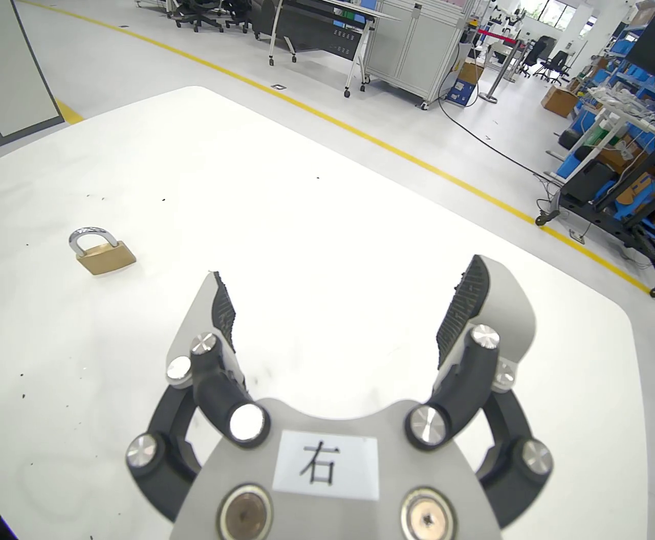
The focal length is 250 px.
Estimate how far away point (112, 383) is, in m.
0.207
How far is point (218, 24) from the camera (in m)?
3.228
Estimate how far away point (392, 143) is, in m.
2.011
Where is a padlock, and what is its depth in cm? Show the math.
Position in the image: (112, 255)
Edge pixels: (78, 229), (117, 268)
Apparent size = sqrt((117 - 78)^2 + (268 - 229)^2) = 55 px
Actual size: about 5.5 cm
Depth = focal length * actual size / apparent size = 250 * 5.5 / 55 = 25.0 cm
